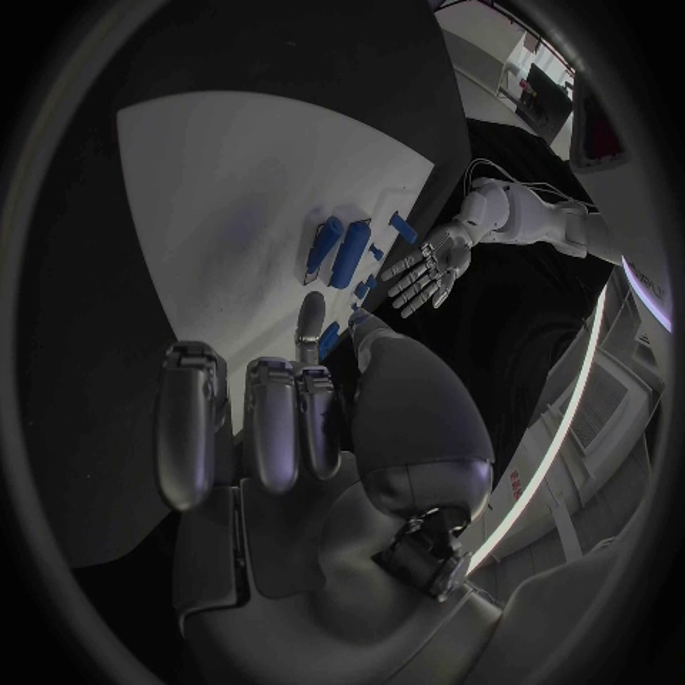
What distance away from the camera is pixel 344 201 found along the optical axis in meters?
0.167

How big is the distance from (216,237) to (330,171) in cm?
9.3

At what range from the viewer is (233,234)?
4.08 inches

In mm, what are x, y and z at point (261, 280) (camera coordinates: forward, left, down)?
(153, 64, -42)

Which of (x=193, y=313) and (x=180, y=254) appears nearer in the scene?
(x=180, y=254)

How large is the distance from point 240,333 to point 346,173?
0.151m

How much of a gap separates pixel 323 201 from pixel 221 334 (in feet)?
0.413

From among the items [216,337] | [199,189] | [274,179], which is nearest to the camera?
[199,189]

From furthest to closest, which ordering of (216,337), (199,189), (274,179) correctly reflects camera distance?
(216,337) → (274,179) → (199,189)

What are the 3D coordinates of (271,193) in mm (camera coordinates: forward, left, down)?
(106, 42, -77)

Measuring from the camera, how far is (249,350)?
0.199m

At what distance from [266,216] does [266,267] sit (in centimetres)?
3.9

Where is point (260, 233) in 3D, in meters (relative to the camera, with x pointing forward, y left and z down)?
(0.120, 0.054, -0.061)

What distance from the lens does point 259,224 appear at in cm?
11.5

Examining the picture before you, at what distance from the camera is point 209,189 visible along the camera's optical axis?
0.073 metres

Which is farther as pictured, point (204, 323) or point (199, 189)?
point (204, 323)

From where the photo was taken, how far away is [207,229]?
0.087 m

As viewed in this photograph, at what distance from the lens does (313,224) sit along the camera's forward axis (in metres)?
0.157

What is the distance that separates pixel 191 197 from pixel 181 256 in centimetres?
2.8

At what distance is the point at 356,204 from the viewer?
0.183 m

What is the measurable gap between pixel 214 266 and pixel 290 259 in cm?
7.3

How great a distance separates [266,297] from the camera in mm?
172
